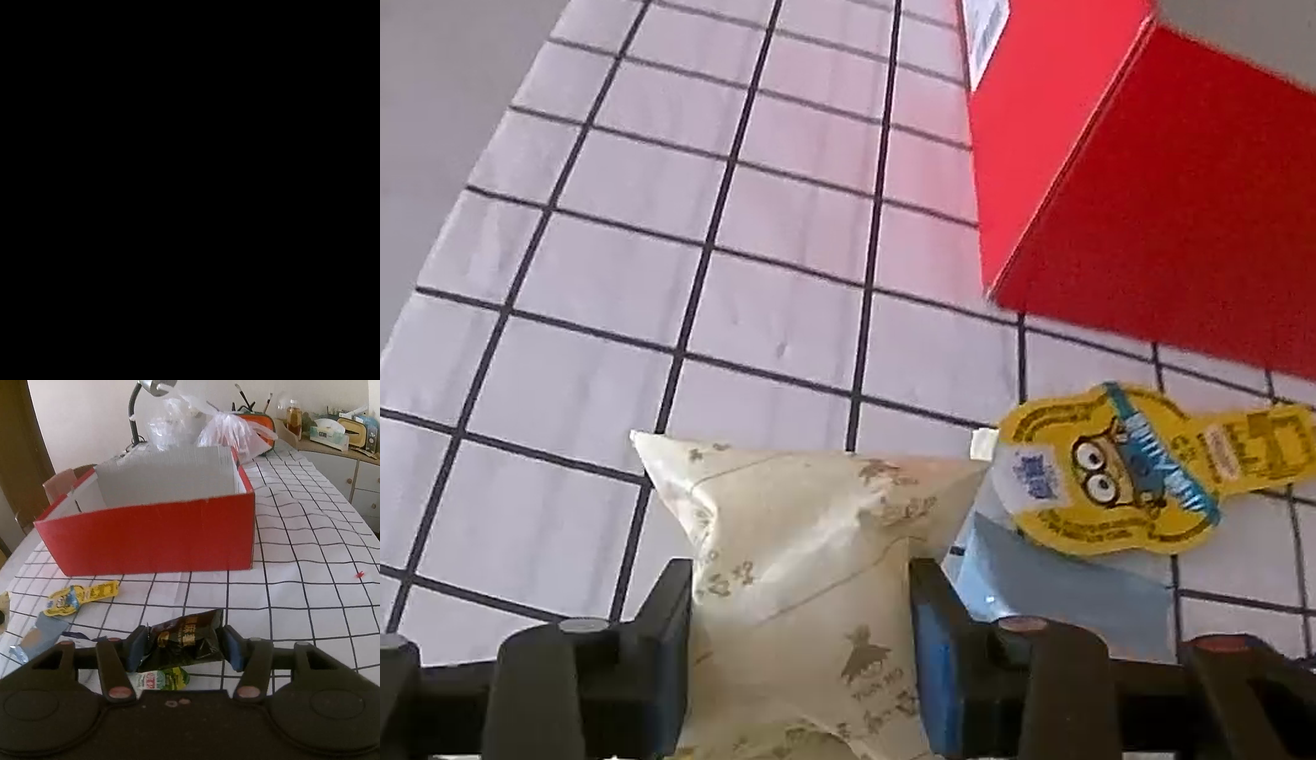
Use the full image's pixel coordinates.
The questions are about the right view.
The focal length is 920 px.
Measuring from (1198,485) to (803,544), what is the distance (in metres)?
0.150

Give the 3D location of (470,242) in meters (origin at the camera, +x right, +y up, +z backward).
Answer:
(-0.102, 0.037, -0.233)

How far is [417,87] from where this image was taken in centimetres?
26.3

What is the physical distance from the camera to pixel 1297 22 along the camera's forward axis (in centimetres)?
38.6

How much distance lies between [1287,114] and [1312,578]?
0.444 ft

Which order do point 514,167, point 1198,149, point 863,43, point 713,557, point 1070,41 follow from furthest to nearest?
1. point 863,43
2. point 514,167
3. point 1070,41
4. point 1198,149
5. point 713,557

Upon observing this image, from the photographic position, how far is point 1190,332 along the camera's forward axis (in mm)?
273

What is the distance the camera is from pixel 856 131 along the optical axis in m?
0.298

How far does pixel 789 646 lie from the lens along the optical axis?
0.407ft

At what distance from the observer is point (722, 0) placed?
32.3 centimetres

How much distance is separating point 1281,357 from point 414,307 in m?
0.262

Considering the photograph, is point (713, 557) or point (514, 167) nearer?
point (713, 557)

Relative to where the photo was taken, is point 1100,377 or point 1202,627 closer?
point 1202,627

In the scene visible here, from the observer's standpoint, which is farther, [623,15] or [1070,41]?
[623,15]

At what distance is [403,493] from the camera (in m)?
0.191

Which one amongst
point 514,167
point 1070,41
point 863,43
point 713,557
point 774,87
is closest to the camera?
point 713,557

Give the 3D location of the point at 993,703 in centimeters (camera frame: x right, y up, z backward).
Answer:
(1.6, -3.5, -9.5)

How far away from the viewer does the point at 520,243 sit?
238 millimetres

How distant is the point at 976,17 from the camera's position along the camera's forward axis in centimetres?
32.9

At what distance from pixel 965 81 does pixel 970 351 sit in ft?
0.420

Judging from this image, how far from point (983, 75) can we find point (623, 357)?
0.548 ft

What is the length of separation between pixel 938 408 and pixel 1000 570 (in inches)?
2.05

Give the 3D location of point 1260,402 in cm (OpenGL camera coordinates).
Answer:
(13.5, -0.7, -27.9)
